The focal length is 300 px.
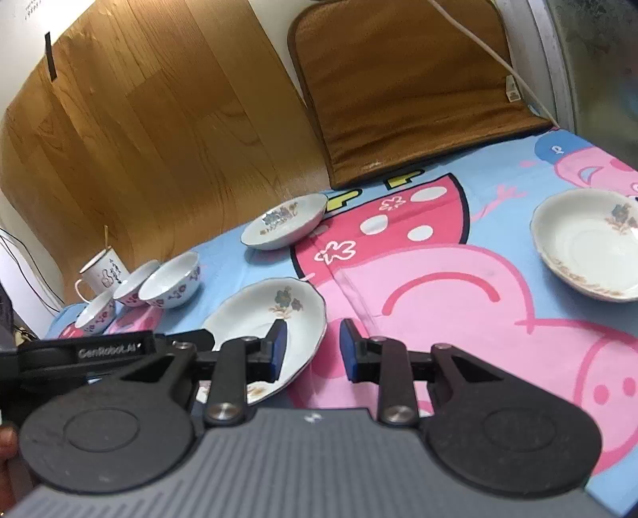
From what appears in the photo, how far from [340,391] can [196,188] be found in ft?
1.520

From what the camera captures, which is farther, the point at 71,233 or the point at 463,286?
the point at 71,233

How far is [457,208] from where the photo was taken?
241 mm

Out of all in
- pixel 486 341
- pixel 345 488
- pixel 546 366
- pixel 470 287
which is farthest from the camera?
pixel 470 287

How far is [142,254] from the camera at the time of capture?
551 millimetres

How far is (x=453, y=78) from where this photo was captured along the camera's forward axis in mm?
366

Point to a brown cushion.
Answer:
[403,83]

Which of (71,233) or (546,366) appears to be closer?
(546,366)

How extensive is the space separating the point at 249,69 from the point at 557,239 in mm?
450

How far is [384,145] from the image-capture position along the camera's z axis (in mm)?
424

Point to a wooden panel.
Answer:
(159,132)

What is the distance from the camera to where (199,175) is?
1.614 ft

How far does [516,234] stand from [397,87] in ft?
1.020

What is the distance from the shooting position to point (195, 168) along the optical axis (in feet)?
1.592

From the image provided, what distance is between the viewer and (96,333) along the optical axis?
368mm

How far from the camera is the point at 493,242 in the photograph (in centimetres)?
19.0

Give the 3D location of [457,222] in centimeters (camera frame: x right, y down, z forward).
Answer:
(12.0, -3.0, 22.6)

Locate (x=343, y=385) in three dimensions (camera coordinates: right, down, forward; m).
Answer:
(0.018, 0.071, 0.158)

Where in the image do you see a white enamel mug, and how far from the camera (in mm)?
(104, 273), 460 mm

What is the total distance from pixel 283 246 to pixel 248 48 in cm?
31.8
